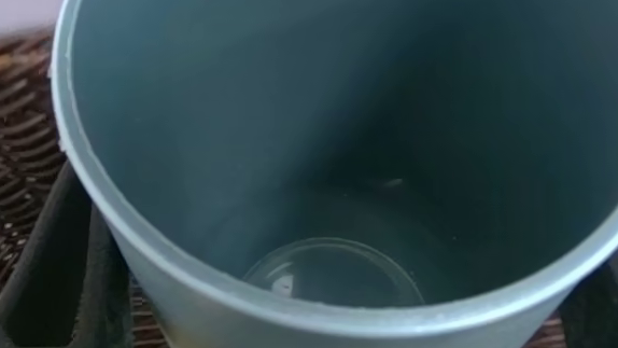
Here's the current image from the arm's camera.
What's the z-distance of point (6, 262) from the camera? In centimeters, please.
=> approximately 26.3 centimeters
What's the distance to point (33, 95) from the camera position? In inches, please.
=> approximately 8.1 inches
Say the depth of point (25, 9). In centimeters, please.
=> approximately 19.9 centimeters
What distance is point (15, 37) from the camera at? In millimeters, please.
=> approximately 200 millimeters
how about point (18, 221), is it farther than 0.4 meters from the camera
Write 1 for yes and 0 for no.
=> 0
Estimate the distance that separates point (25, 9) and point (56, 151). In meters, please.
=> approximately 0.051 meters
